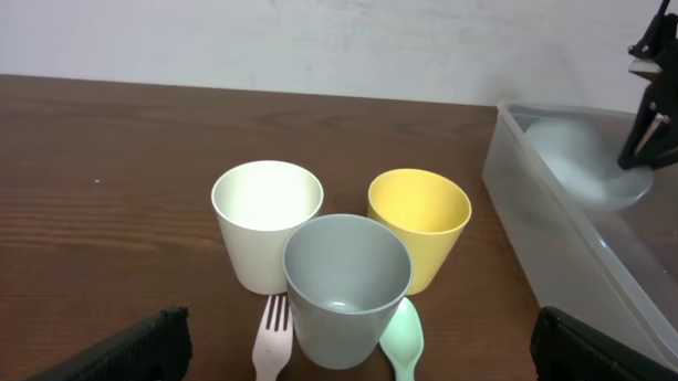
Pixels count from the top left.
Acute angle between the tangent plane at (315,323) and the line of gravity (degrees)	7
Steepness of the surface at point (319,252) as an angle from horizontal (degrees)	83
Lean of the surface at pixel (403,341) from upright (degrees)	85
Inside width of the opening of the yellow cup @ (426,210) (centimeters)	7
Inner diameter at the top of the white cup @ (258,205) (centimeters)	7
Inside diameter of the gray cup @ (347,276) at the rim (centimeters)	7
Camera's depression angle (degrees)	37
